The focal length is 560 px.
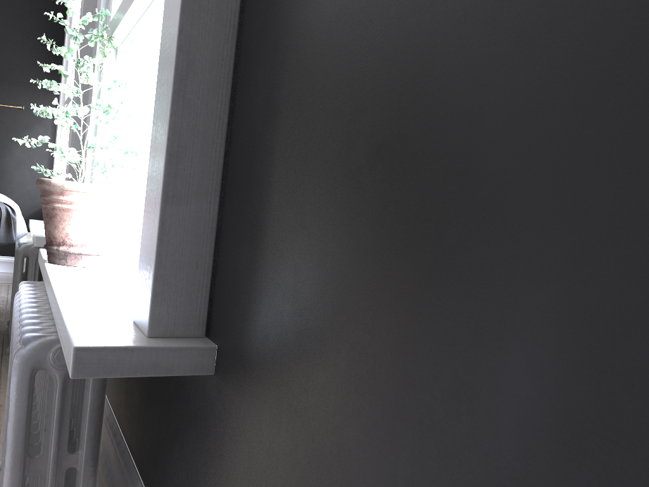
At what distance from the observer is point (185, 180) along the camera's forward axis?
126 centimetres

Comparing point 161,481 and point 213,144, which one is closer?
point 213,144

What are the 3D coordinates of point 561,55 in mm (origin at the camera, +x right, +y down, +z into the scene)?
(213, -178, 504)

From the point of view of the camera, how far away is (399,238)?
0.69 metres

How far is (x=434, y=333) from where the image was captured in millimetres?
624

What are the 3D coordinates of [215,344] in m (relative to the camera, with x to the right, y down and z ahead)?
(-0.25, 0.20, 1.27)

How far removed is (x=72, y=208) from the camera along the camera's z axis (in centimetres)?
223

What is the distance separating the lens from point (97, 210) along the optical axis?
2.27 m

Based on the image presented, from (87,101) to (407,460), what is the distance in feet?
12.0

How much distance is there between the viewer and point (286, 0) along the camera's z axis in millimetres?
1061

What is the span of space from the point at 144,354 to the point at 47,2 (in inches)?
284

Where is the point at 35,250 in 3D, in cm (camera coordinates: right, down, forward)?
(-208, -3, 404)

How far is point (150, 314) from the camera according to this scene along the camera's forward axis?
1253 millimetres

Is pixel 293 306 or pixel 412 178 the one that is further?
pixel 293 306

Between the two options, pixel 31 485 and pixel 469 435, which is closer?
pixel 469 435

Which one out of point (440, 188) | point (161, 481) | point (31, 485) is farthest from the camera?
point (31, 485)

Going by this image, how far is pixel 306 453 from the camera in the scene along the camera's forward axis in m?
0.86

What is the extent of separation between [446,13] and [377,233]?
0.27 m

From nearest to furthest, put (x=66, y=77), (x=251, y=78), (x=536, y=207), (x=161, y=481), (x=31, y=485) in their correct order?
(x=536, y=207), (x=251, y=78), (x=161, y=481), (x=31, y=485), (x=66, y=77)

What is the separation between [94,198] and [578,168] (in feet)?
6.93

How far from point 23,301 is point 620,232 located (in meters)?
2.02

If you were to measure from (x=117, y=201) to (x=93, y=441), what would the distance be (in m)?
1.06

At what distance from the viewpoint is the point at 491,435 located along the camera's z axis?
54 cm
